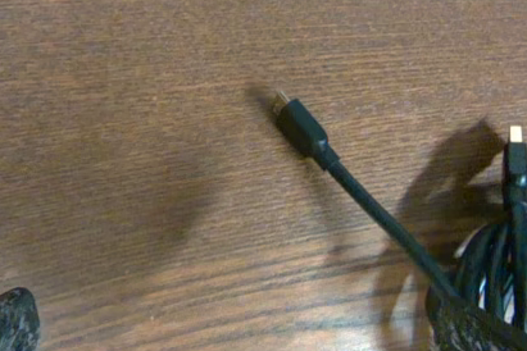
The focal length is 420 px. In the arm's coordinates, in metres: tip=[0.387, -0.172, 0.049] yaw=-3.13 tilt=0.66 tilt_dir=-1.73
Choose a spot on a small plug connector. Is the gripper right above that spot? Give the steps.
Small plug connector: pixel (303, 131)
Going straight down, the gripper lands at: (220, 290)
Offset right in the image: about 0.028 m
Offset up in the image: about 0.059 m
Image right, in the arm's axes = (cos(yaw), sin(yaw)) = (cos(-3.13), sin(-3.13)) = (-1.000, -0.012)
Image up, in the arm's axes = (-sin(yaw), cos(yaw)) = (0.012, -1.000)
Move = offset right * image right + offset up * image up = 0.028 * (-1.000, -0.012) + 0.059 * (0.012, -1.000) = (-0.027, -0.059) m
Goal = tip + move = (0.387, -0.172) + (-0.027, -0.059) = (0.360, -0.231) m
Distance to move = sqrt((-0.027)^2 + (-0.059)^2) = 0.065 m
Lined up (within 0.02 m)? 0.065 >= 0.02, so no
